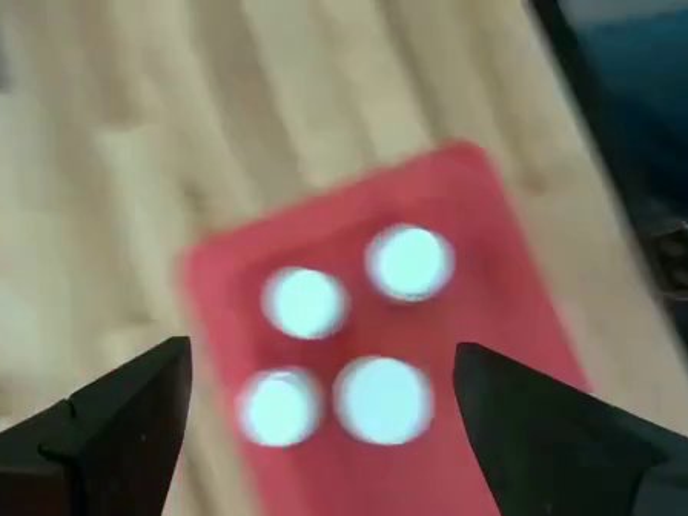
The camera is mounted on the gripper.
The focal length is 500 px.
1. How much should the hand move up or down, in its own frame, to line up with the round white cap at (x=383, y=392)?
8.7 cm down
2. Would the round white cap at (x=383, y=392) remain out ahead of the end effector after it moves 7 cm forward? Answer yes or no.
yes
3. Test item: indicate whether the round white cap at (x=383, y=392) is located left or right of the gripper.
right
